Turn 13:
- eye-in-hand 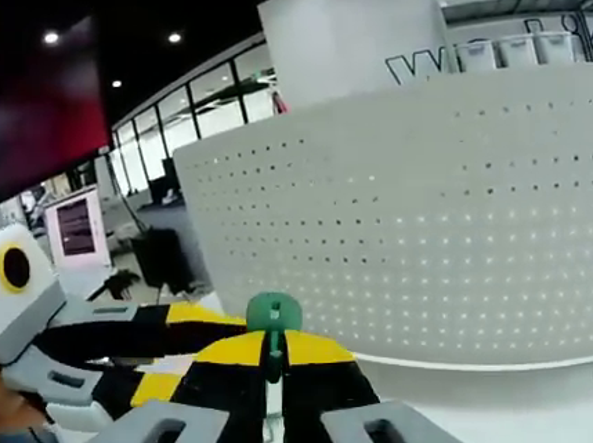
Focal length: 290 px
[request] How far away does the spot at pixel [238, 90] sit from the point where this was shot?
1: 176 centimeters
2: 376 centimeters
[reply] 2
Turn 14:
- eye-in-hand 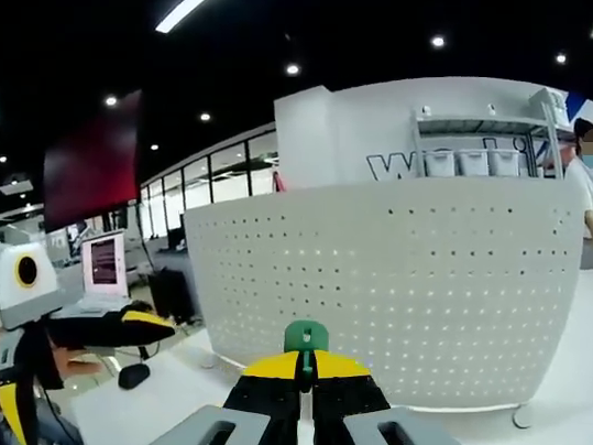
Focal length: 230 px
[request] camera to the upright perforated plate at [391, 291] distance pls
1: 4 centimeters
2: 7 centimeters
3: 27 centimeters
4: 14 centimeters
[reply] 3
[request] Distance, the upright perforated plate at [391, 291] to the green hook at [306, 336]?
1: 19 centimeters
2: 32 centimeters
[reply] 1
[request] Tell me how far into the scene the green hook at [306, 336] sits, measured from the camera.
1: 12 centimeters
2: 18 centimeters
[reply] 1
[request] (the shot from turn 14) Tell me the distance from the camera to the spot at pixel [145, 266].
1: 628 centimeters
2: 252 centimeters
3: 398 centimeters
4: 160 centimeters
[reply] 3
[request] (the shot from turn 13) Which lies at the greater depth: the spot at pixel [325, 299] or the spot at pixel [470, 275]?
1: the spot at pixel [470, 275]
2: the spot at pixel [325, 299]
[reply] 2
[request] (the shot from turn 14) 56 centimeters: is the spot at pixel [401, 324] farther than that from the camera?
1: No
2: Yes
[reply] 1
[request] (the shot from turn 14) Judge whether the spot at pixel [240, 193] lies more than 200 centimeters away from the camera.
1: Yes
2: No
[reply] 1
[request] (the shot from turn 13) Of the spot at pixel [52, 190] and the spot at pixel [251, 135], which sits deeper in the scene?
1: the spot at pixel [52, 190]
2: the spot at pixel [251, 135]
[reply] 1
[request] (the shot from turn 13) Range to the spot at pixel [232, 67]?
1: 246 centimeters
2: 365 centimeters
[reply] 2
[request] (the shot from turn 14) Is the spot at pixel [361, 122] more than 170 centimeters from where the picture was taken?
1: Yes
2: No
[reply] 1
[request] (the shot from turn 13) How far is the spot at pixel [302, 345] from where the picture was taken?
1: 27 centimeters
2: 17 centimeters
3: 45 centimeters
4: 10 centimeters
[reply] 4
